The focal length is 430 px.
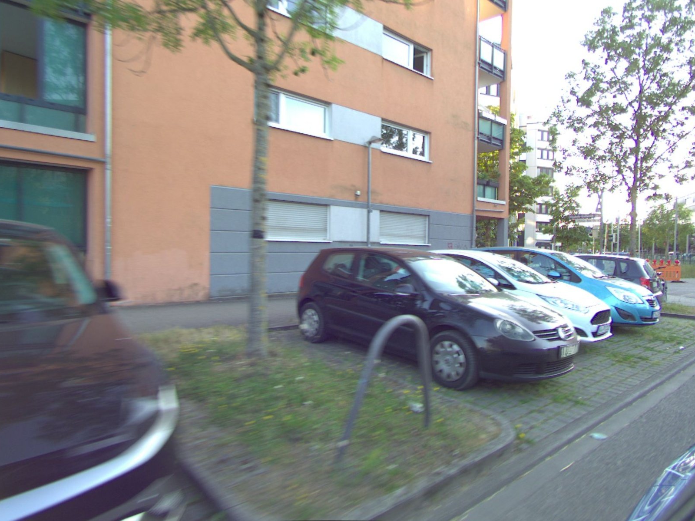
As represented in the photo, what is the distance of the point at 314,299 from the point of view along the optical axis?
675 centimetres

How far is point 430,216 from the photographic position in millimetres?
15177

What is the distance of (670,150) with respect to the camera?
11.1m

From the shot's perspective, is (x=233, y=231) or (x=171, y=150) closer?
(x=171, y=150)

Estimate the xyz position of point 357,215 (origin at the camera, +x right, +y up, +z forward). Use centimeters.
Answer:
(30, 128, 1291)

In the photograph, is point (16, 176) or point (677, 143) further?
point (677, 143)

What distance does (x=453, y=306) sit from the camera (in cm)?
473

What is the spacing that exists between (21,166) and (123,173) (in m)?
1.68

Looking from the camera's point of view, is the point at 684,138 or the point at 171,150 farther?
the point at 684,138

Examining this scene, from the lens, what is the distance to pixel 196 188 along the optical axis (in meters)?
9.59

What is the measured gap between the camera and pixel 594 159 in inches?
556

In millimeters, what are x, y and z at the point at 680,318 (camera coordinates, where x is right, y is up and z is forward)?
(7789, -1298, 10380)

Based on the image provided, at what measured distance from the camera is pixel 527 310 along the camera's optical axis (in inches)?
187

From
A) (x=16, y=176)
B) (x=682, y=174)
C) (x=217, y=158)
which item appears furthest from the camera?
(x=682, y=174)

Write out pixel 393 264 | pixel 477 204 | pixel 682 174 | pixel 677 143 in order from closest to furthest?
pixel 393 264 < pixel 677 143 < pixel 682 174 < pixel 477 204

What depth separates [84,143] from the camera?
8.08 meters

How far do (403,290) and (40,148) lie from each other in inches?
278

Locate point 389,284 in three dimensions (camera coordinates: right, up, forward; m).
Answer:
(0.59, -0.32, 6.01)

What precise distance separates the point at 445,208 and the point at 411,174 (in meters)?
2.11

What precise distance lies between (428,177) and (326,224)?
4.79 m

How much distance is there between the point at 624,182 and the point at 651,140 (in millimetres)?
2996

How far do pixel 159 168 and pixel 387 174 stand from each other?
7006 mm

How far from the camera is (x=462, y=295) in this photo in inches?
194
